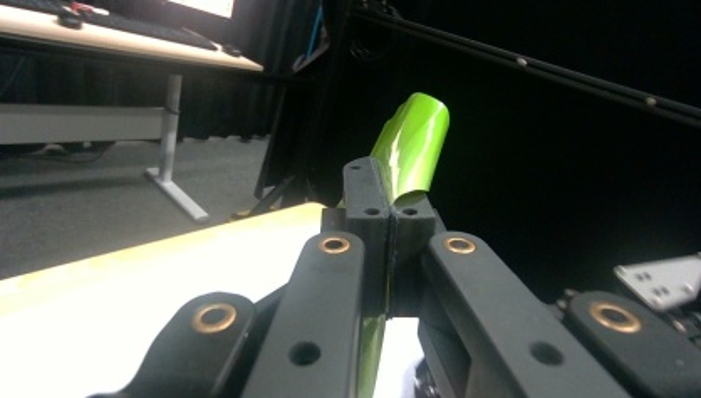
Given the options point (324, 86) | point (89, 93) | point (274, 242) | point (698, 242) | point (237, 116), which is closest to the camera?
point (274, 242)

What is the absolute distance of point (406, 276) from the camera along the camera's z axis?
0.288 feet

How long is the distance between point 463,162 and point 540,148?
9.12 inches

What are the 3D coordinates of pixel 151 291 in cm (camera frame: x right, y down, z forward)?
(-21.8, 10.1, 39.9)

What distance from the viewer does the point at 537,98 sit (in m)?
1.038

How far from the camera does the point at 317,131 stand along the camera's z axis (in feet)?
4.958

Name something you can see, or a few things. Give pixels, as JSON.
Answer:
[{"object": "green film", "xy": [413, 143]}]

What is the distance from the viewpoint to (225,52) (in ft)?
4.840

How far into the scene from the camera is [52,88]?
1626 millimetres

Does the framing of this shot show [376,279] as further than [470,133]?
No

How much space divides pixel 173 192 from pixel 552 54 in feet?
5.448

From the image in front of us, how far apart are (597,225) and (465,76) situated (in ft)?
1.909

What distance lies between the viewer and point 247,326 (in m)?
0.057

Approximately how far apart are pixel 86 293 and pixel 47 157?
6.177 feet

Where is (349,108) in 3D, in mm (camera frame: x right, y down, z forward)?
(-3, -365, 1468)

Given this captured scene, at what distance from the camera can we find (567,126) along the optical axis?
3.281 ft

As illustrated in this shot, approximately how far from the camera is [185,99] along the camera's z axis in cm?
220.4

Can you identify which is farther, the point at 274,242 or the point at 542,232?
the point at 542,232
